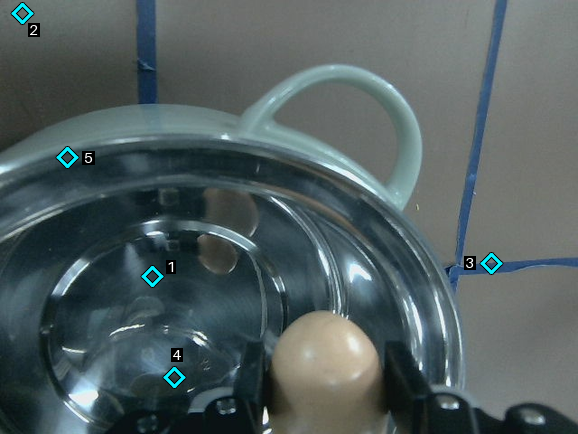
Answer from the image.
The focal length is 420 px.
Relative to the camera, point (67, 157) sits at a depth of 115mm.
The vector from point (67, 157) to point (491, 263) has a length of 337mm.
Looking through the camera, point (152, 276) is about 217mm away.
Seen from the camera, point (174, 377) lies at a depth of 224mm.
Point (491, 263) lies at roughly 354mm from the camera.
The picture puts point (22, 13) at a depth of 207mm.
